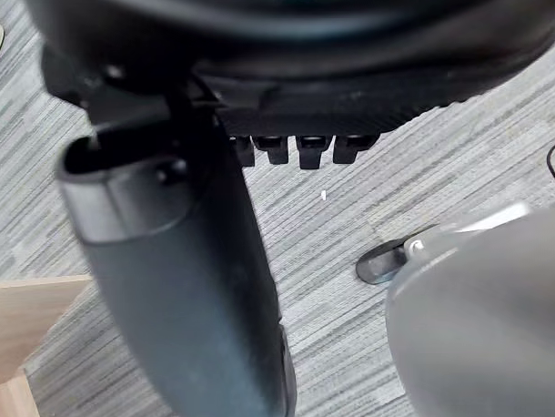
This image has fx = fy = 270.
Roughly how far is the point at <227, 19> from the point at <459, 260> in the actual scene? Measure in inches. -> approximately 6.8in
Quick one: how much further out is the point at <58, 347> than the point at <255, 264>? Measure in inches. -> approximately 27.5in
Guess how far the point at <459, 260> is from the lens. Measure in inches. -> approximately 6.3in
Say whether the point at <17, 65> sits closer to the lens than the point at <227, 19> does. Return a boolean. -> false
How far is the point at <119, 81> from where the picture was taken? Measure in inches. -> approximately 1.9in
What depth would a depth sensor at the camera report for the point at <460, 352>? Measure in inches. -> approximately 5.2in
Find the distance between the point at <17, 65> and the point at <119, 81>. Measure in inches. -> approximately 51.9in
